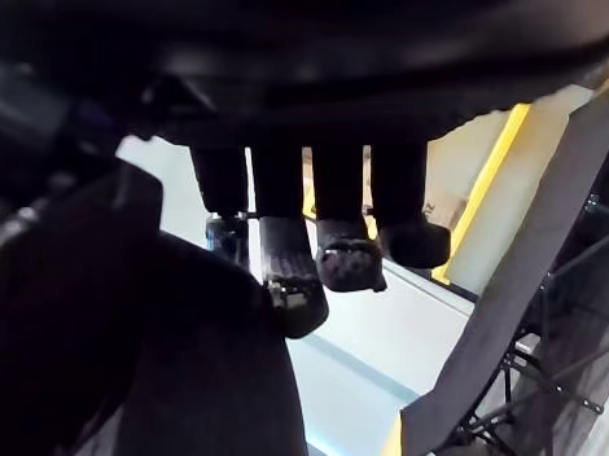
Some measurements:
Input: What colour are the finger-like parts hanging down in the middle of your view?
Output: Black.
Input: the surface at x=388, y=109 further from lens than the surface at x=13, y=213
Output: yes
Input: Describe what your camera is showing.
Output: Black fingers of a robotic hand hang down from the top of the view in front of pale, flat surfaces with yellow strips, with a dark strip and thin black framework on the right.
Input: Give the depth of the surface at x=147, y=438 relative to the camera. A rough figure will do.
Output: 6 cm
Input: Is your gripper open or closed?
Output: It looks open, with the black fingers extended and nothing clearly held in them.
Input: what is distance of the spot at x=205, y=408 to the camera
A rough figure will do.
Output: 7 cm
